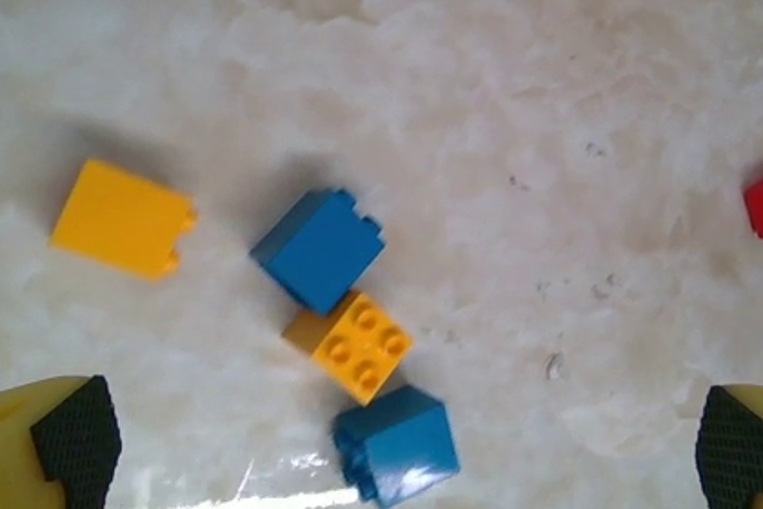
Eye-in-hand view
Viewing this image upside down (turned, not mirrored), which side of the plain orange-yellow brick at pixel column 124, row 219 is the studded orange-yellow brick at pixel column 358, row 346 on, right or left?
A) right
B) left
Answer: B
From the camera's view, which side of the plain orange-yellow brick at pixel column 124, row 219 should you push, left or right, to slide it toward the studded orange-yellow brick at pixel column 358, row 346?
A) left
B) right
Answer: A
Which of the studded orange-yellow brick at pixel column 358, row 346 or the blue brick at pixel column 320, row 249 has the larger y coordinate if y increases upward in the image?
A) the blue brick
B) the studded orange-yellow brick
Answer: A
